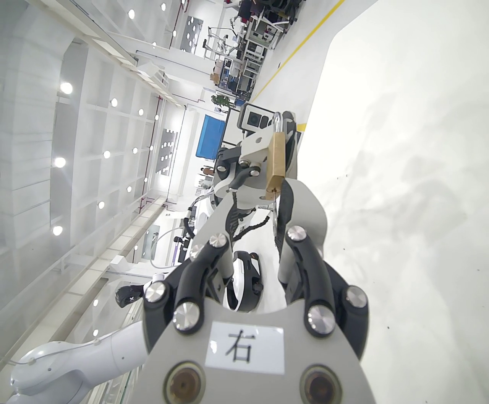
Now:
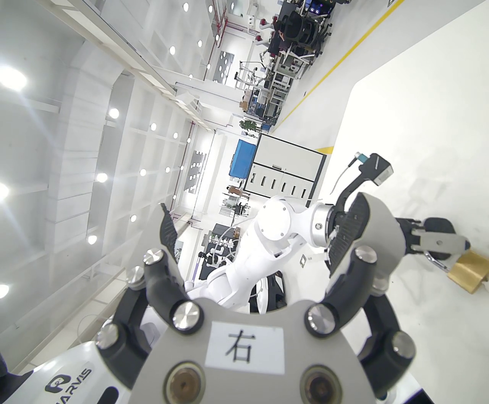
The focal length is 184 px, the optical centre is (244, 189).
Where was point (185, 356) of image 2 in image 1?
on the gripper
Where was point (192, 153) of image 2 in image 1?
[162, 132]
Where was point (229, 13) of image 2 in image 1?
out of view
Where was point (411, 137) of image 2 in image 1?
[425, 101]
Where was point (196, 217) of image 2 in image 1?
[171, 200]
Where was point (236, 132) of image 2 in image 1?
[208, 108]
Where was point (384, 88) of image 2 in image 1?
[376, 33]
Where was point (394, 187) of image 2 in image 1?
[396, 181]
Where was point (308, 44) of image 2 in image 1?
[282, 9]
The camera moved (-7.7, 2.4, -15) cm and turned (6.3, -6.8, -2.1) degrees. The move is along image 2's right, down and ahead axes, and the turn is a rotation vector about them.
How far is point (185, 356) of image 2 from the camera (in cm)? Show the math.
Same point in image 1: it moves with the camera, so can't triangulate
Depth ≈ 4.8 cm
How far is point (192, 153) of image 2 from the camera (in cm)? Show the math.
Same point in image 1: (162, 132)
Lens distortion: small
Without the rotation = (162, 132) rotated by (-6.3, 6.8, 2.1) degrees = (190, 153)
Shift in x = 190 − 192 = -2 px, too small to triangulate
Depth ≈ 633.6 cm
